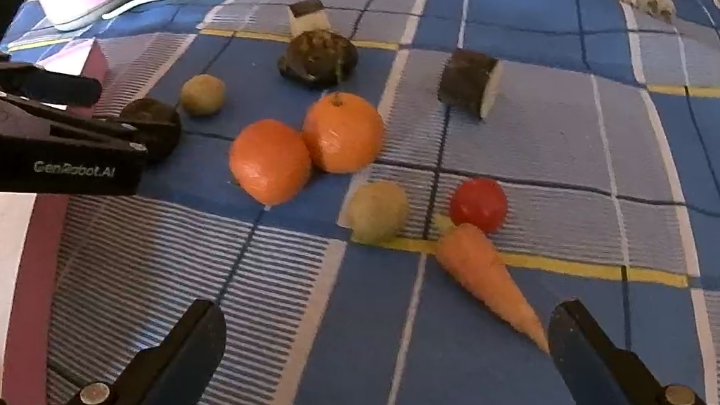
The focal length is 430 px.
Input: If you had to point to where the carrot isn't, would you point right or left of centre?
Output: left
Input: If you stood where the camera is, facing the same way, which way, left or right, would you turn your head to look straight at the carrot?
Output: right
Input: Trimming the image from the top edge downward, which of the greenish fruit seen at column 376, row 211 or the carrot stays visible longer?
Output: the carrot
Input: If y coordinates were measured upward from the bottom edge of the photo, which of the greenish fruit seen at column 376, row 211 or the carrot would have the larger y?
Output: the greenish fruit
